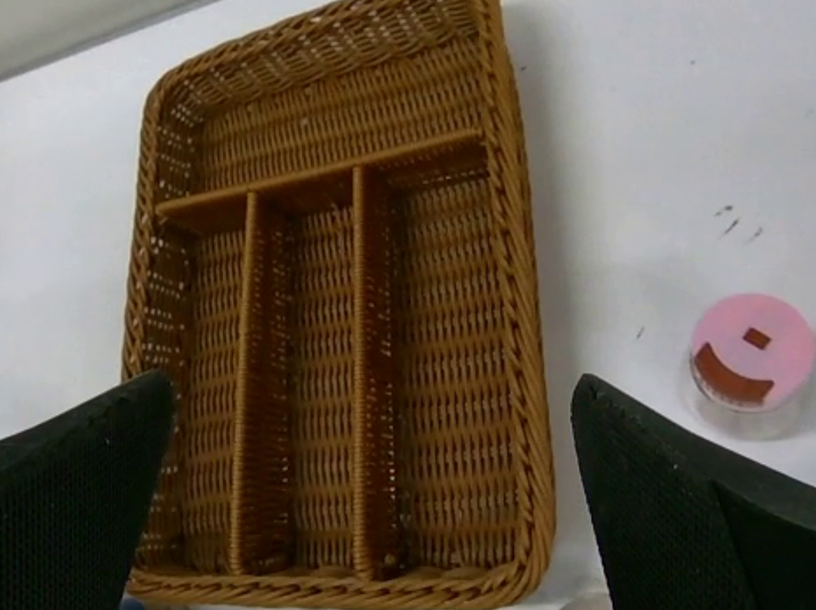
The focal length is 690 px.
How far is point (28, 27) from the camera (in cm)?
71.3
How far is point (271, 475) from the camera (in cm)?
45.2
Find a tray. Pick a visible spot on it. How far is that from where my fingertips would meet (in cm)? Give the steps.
Where the fingertips would meet: pixel (369, 386), depth ≈ 14.9 cm
Tray: pixel (332, 286), depth ≈ 49.4 cm
Ahead = object depth − fingertip depth = 49.4 − 14.9 = 34.5 cm
Right of the fingertips ≈ -4.0 cm
Down from the fingertips ≈ -2.7 cm
Total distance = √(ahead² + right² + down²) = √(34.5² + (-4.0)² + (-2.7)²) = 34.8 cm
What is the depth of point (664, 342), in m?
0.400
